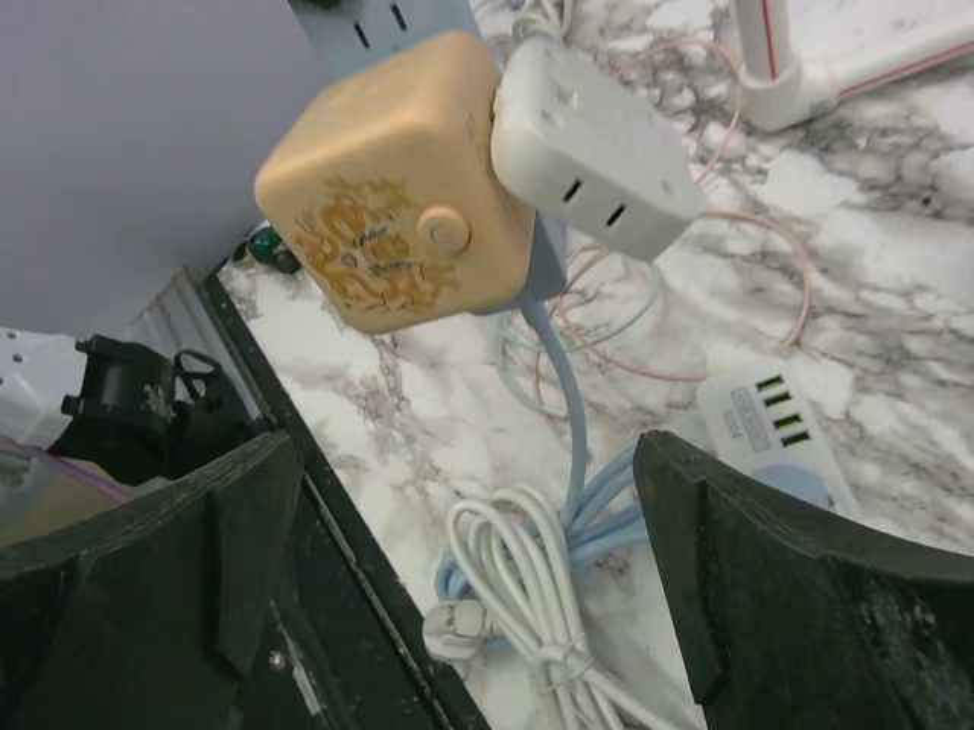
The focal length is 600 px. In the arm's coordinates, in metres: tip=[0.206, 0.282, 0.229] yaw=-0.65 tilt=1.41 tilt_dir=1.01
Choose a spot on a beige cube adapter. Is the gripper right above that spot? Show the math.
Beige cube adapter: at (381, 190)
Spot straight below the gripper: (670, 581)
Offset right in the image ≈ 0.001 m
Offset up in the image ≈ 0.048 m
Image right, in the arm's axes = (cos(yaw), sin(yaw)) = (cos(-0.65), sin(-0.65)) = (0.796, -0.605)
Image up, in the arm's axes = (-sin(yaw), cos(yaw)) = (0.605, 0.796)
Move = offset right × image right + offset up × image up = 0.001 × (0.796, -0.605) + 0.048 × (0.605, 0.796) = (0.030, 0.038) m
Target = tip + move = (0.206, 0.282) + (0.030, 0.038) = (0.236, 0.320) m
Length of the move = √(0.030² + 0.038²) = 0.048 m
Lined up (within 0.02 m)? 0.048 ≥ 0.02, so no
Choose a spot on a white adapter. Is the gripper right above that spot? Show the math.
White adapter: at (583, 148)
Spot straight below the gripper: (670, 581)
Offset right in the image ≈ 0.045 m, ignoring height (the point only appears left of the landing spot because of the viewpoint)
Offset up in the image ≈ 0.056 m
Image right, in the arm's axes = (cos(yaw), sin(yaw)) = (cos(-0.65), sin(-0.65)) = (0.796, -0.605)
Image up, in the arm's axes = (-sin(yaw), cos(yaw)) = (0.605, 0.796)
Move = offset right × image right + offset up × image up = 0.045 × (0.796, -0.605) + 0.056 × (0.605, 0.796) = (0.070, 0.017) m
Target = tip + move = (0.206, 0.282) + (0.070, 0.017) = (0.276, 0.299) m
Length of the move = √(0.070² + 0.017²) = 0.072 m
Lined up (within 0.02 m)? 0.072 ≥ 0.02, so no
